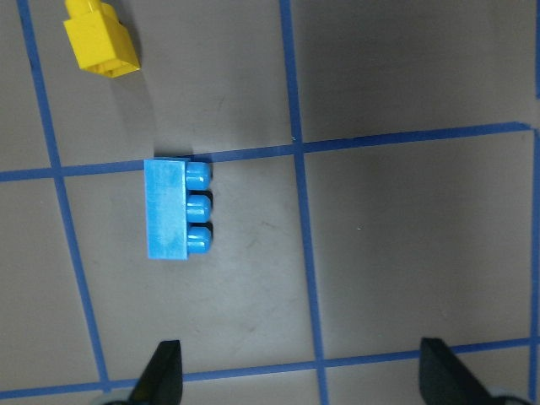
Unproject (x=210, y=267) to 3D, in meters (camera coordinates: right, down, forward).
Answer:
(-0.060, 0.062, 0.383)

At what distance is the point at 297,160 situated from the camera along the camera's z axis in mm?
361

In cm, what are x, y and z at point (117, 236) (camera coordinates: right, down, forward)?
(-14.9, 3.1, 37.9)

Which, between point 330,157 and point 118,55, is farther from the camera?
point 330,157

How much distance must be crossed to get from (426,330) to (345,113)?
0.231 metres

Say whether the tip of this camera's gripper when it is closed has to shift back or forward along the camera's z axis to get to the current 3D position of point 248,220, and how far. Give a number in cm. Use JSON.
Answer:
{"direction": "forward", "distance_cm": 21.3}

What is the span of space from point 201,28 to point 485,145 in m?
0.275

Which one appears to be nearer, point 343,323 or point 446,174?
point 446,174

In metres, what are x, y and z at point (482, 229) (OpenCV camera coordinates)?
(0.200, 0.024, 0.373)

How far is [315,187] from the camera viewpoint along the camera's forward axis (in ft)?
1.197

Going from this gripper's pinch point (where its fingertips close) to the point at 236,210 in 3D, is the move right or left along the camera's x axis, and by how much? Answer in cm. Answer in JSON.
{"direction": "left", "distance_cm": 4.6}

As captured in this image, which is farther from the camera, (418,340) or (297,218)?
(418,340)

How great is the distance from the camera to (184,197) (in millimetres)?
347

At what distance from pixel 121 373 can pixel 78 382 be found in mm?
48

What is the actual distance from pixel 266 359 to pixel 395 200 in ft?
0.679

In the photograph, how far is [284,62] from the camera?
1.125 feet

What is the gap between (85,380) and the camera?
1.346 ft

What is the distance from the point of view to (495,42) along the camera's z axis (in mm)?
340

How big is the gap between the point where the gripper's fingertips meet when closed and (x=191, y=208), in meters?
0.217

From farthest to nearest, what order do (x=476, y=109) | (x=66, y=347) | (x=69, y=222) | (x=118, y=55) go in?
1. (x=66, y=347)
2. (x=69, y=222)
3. (x=476, y=109)
4. (x=118, y=55)

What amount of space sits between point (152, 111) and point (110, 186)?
8.1 cm

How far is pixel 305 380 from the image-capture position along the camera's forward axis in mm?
406

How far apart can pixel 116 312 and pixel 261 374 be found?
0.161 m

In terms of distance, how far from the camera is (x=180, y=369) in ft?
0.467

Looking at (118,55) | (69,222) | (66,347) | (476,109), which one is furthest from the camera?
(66,347)

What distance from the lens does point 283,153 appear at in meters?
0.359

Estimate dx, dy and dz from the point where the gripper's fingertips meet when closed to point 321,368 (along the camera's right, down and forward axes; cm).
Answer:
(3.9, 11.2, 24.3)
